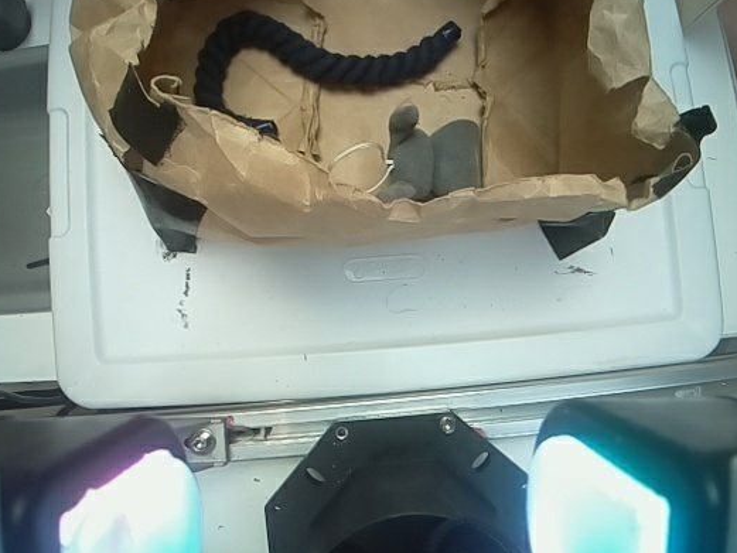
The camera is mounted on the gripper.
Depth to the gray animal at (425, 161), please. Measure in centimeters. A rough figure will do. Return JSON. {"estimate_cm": 25}
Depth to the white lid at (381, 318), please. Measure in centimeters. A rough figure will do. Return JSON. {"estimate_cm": 28}
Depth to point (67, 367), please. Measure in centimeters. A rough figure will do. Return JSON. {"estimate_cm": 26}
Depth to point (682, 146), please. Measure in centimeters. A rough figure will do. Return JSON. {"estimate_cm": 16}
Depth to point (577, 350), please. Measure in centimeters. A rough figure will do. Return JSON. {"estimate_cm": 28}
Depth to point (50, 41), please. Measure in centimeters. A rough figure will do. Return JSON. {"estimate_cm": 29}
